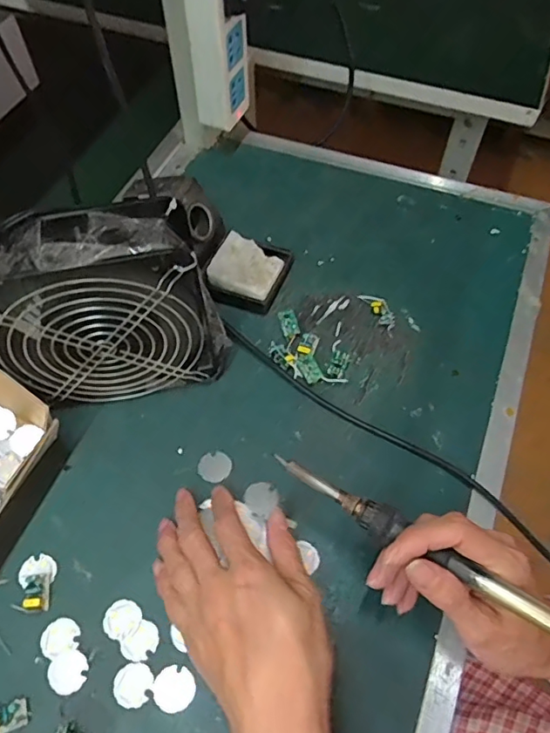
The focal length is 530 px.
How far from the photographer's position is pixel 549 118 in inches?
65.89

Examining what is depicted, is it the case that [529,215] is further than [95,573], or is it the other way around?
[529,215]

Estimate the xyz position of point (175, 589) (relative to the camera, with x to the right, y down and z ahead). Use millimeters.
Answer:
(-62, 140, 330)

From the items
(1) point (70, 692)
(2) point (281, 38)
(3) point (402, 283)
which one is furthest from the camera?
(2) point (281, 38)

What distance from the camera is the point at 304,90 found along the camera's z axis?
0.74 m

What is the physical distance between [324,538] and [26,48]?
620mm

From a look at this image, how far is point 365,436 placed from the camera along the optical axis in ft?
1.38

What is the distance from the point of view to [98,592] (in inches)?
14.17

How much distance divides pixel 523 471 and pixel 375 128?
836mm

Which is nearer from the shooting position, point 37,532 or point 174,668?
point 174,668

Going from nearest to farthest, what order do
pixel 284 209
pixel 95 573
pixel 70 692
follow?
pixel 70 692, pixel 95 573, pixel 284 209

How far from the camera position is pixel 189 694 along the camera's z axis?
0.32m

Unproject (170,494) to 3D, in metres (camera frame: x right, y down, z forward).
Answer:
(-0.078, 0.096, 0.398)

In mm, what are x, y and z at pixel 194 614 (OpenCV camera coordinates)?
(-48, 147, 311)

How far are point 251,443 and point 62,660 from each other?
0.634 feet

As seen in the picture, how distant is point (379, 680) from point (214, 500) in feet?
0.51

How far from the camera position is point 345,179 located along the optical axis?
580 mm

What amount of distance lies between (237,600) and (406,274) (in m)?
0.34

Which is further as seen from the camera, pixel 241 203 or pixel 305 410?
pixel 241 203

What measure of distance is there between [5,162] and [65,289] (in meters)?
0.35

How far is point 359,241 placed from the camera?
0.53 m

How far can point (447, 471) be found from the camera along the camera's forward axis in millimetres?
400

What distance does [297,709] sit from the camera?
0.26 meters
